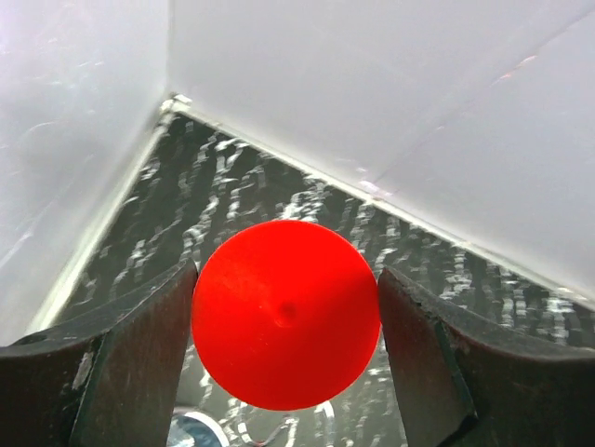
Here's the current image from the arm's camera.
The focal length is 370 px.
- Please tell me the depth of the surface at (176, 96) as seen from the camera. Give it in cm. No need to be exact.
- about 62 centimetres
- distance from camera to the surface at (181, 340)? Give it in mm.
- about 128 millimetres
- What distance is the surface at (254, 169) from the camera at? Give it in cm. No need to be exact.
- about 62 centimetres
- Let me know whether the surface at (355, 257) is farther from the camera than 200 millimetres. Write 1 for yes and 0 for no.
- 0
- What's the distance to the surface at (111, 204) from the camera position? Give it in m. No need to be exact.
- about 0.53 metres
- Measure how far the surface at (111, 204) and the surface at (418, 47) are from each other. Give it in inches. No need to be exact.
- about 18 inches
